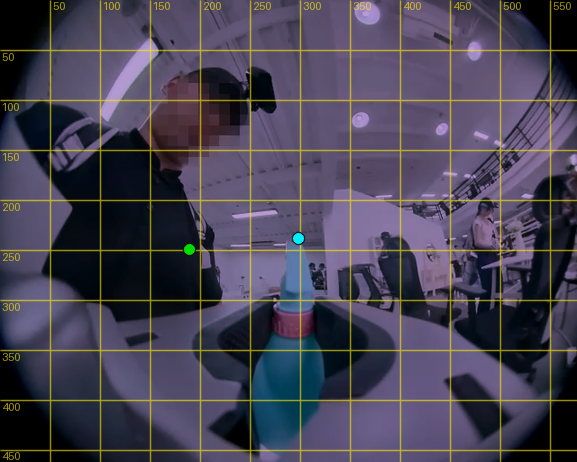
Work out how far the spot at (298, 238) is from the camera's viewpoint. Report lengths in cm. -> About 514.3 cm.
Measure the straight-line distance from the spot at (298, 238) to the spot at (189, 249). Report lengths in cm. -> About 486.1 cm.
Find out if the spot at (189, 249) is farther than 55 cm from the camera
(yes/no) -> No.
